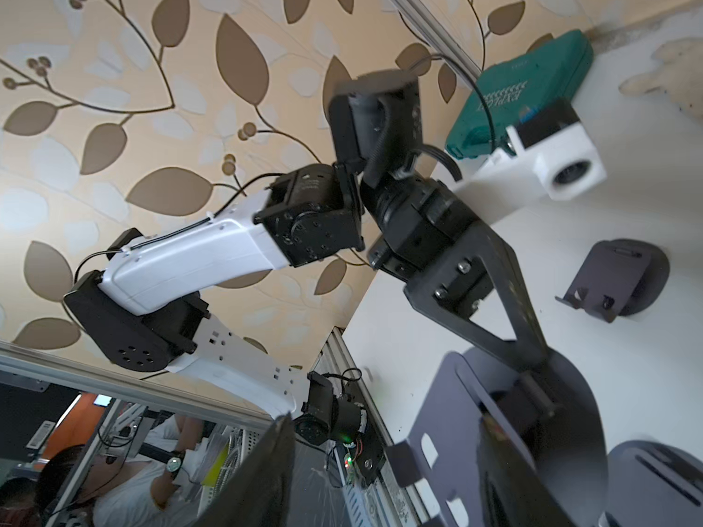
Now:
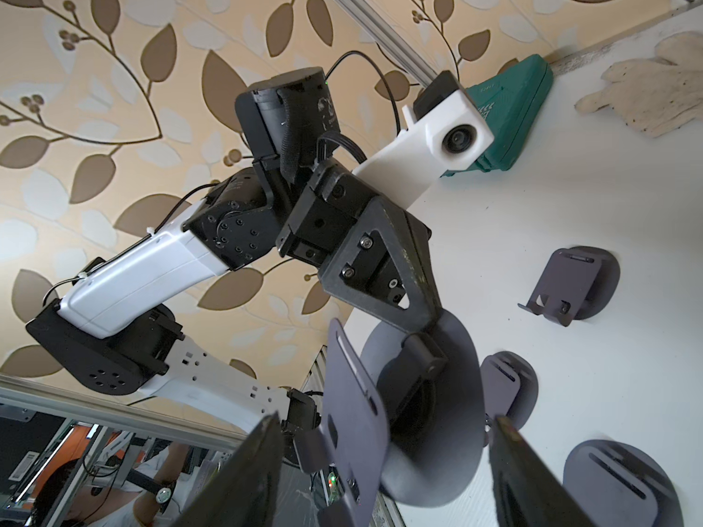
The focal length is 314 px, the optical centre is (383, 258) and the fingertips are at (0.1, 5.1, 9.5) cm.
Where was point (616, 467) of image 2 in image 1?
[665, 471]
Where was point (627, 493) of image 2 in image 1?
[679, 498]
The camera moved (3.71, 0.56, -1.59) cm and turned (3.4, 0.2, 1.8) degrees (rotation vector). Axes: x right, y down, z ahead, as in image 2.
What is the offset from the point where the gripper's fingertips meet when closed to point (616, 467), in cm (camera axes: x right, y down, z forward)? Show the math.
Same point in image 1: (665, 471)
Lens distortion: small
With the camera's turn undone = (665, 471) rotated by (-3.4, -0.2, -1.8) degrees = (682, 489)
Parallax in x = 682 − 616 = 66 px
Pixels from centre = 682 − 383 = 299 px
Depth = (focal length × move right − pixels from centre × move ahead) / parallax = (314 × 3.71 − 299 × (-1.59)) / 66 = (1164.94 − (-475.41)) / 66 = 1640.35 / 66 = 24.9 cm
Right of the camera ≈ 18.5 cm
Down from the camera ≈ 15.6 cm
Offset = (right, down, depth) − fingertips = (18.5, 15.6, 24.9) − (0.1, 5.1, 9.5) = (18.4, 10.5, 15.4) cm
Would closing now pinch that exact spot? no
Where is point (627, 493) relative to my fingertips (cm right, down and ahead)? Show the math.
Same point in image 1: (679, 498)
Lens distortion: small
With the camera's turn undone = (679, 498) rotated by (-3.4, -0.2, -1.8) degrees = (699, 518)
Parallax in x = 699 − 627 = 72 px
Pixels from centre = 699 − 383 = 316 px
Depth = (focal length × move right − pixels from centre × move ahead) / parallax = (314 × 3.71 − 316 × (-1.59)) / 72 = (1164.94 − (-502.44)) / 72 = 1667.38 / 72 = 23.2 cm
Right of the camera ≈ 18.0 cm
Down from the camera ≈ 16.3 cm
Offset = (right, down, depth) − fingertips = (18.0, 16.3, 23.2) − (0.1, 5.1, 9.5) = (17.9, 11.2, 13.7) cm
Would closing now pinch that exact spot? no
